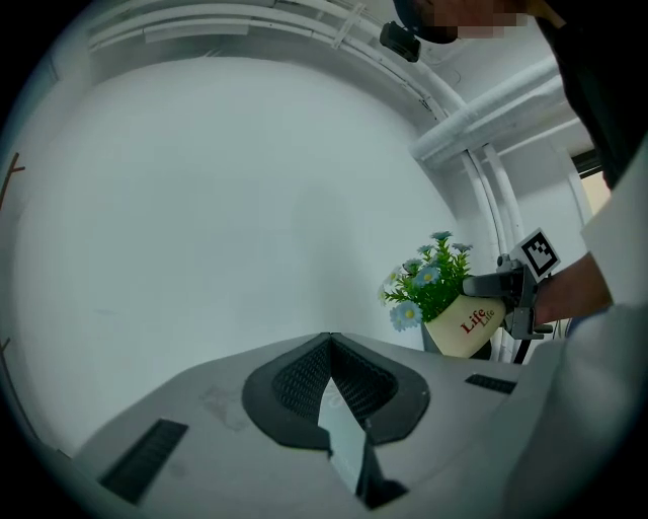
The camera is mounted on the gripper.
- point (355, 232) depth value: 57 centimeters.
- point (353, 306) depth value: 52 centimeters.
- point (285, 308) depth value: 43 centimeters.
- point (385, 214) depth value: 67 centimeters.
